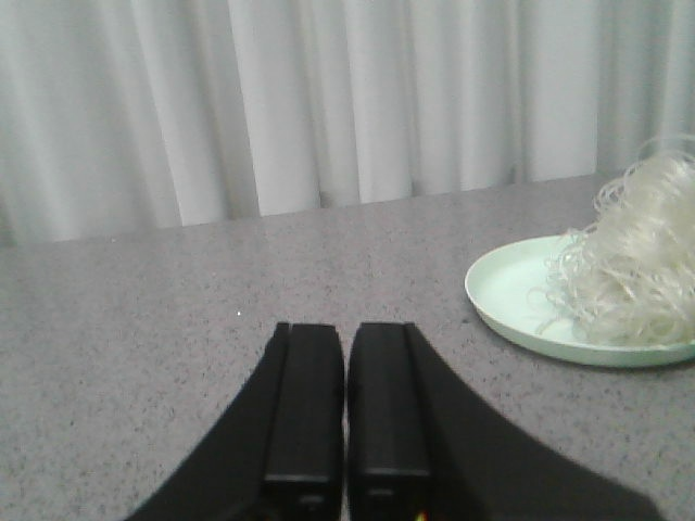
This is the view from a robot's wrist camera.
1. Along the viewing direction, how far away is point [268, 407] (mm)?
Roughly 83mm
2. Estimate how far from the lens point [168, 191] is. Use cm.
Roughly 75cm
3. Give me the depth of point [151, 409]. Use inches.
Roughly 14in
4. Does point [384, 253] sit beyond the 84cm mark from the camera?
No
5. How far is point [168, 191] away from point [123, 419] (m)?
Roughly 0.46m
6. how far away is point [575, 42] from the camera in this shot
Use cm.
Roughly 66cm
